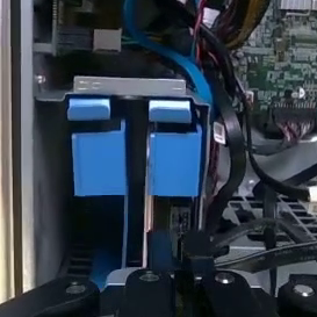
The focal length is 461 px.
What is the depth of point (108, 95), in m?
0.18
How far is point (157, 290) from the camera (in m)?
0.11
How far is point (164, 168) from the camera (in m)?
0.18
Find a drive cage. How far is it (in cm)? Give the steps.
Pixel: (115, 87)
Opposite edges: (71, 183), (207, 171)
Span in pixels = sqrt((207 - 71)^2 + (183 - 171)^2) = 137 px
Actual span ≈ 5.5 cm
Distance from the camera = focal length * actual span / span in pixels = 461 * 5.5 / 137 = 18.5 cm
